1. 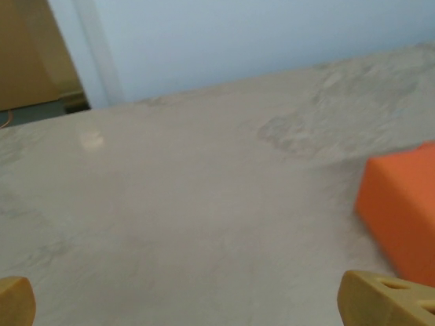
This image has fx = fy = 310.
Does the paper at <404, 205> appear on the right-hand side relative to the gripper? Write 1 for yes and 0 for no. 1
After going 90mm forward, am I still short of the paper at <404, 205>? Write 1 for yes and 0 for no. 1
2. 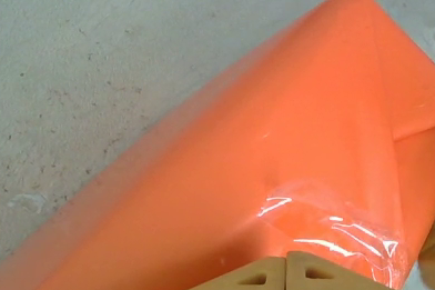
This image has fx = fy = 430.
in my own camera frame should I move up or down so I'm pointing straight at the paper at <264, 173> Up
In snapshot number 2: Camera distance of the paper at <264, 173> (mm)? 101mm
